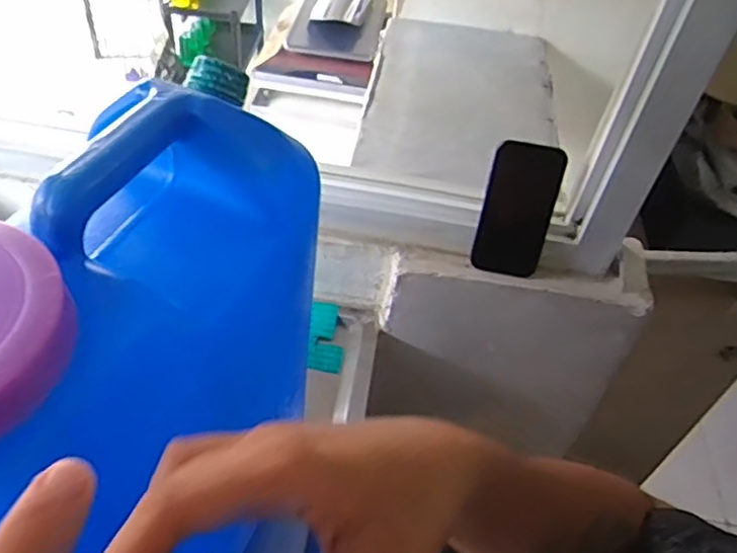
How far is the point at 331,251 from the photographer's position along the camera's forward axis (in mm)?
740

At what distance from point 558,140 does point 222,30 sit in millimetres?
1595

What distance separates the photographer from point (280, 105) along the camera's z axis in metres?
1.532

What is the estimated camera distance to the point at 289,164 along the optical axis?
41.3 centimetres

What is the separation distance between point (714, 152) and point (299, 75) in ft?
3.666

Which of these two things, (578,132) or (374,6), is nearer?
(578,132)

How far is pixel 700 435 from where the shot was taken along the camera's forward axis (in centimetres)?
154.3

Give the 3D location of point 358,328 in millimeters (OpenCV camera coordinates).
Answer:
(-12, 64, 779)

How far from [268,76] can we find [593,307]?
107.5cm

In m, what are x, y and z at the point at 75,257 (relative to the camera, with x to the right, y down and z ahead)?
(-0.150, -0.010, 0.319)

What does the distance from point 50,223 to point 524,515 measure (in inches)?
10.86

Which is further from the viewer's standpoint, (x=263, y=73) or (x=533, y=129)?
(x=263, y=73)

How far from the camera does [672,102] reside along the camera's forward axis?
0.575 m

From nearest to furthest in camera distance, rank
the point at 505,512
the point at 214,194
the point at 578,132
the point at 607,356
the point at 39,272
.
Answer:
1. the point at 39,272
2. the point at 505,512
3. the point at 214,194
4. the point at 607,356
5. the point at 578,132

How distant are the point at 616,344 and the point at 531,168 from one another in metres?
0.237

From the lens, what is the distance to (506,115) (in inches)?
45.39

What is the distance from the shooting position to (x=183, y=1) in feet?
6.670

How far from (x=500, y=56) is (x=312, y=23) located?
0.520 metres

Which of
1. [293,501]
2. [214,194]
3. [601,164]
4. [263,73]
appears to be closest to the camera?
[293,501]

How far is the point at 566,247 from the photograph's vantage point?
2.316ft

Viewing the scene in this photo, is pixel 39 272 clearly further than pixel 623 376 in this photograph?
No

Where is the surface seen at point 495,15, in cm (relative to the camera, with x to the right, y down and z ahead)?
(26.3, -54.0, 132.0)

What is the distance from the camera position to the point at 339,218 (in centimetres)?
73.0
